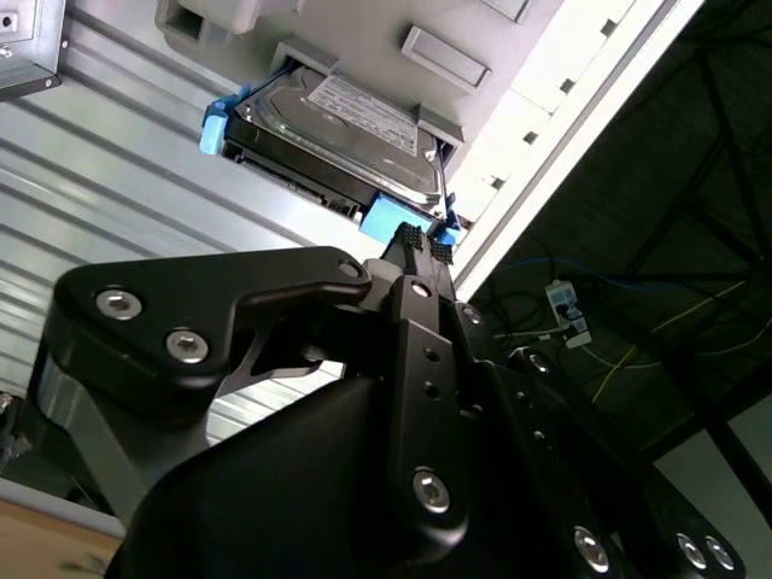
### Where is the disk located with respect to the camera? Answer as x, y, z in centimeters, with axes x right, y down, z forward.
(-1.8, -7.6, 22.7)

